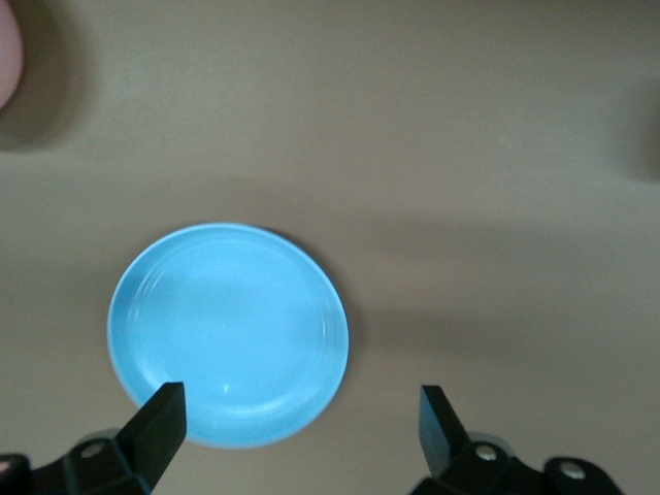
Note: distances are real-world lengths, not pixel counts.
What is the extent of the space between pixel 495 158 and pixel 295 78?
17.2 cm

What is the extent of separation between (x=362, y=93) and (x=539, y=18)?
145mm

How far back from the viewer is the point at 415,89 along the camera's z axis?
0.310 metres

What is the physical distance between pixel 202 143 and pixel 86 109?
9.5cm

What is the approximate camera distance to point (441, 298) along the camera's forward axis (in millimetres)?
347

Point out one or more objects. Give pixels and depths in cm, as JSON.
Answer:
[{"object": "blue plate", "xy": [230, 332], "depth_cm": 34.9}]

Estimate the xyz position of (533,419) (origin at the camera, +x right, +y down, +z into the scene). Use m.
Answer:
(0.189, 0.160, 0.373)

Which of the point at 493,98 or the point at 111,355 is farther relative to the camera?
the point at 111,355

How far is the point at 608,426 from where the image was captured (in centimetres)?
37.4

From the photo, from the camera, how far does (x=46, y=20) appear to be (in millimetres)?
299

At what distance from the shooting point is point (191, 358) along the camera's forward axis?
13.90 inches

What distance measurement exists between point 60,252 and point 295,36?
265 mm

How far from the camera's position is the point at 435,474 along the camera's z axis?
0.126 meters

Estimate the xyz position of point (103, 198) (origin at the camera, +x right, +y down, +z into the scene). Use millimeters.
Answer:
(-190, -42, 328)

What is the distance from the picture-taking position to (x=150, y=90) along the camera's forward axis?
12.21 inches

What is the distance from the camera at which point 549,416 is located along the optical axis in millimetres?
372

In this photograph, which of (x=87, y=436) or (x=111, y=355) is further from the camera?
(x=87, y=436)
